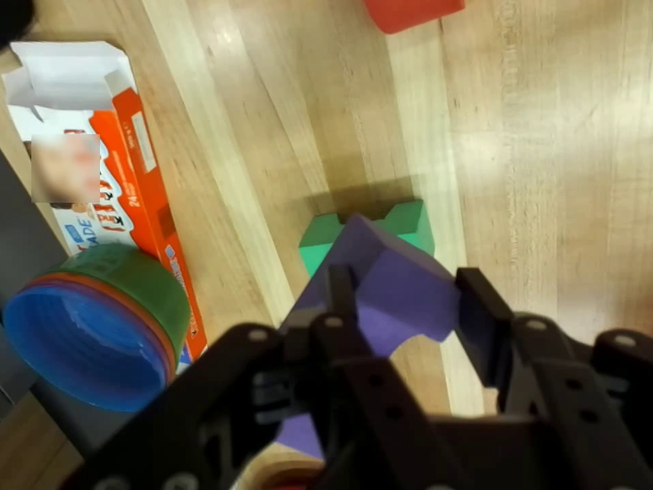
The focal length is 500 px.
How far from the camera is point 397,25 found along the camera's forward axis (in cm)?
22.8

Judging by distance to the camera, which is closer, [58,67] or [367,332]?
[367,332]

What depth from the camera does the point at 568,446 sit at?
7.8 cm

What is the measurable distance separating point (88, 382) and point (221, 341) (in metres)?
0.317

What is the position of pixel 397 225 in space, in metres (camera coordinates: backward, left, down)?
(-0.285, -0.040, -0.011)

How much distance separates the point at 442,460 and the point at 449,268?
26.5cm

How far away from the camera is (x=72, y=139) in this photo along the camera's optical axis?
31.3 cm

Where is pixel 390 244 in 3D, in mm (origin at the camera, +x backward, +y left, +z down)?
(-171, -22, 0)

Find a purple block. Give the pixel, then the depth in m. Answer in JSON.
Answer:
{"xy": [404, 300], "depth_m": 0.162}

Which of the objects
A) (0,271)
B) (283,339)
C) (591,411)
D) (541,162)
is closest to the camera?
(591,411)

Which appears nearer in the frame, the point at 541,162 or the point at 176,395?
the point at 176,395

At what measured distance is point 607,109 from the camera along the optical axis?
24.8cm

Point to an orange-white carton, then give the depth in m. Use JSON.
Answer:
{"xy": [143, 176], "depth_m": 0.328}

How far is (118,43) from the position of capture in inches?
11.85

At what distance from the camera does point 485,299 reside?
14.6 centimetres

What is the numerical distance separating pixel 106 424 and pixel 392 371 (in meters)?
3.040

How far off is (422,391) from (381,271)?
285 millimetres

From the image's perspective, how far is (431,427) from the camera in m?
0.082

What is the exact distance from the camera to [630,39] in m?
0.229

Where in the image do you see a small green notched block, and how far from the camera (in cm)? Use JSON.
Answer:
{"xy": [411, 224], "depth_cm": 28.3}
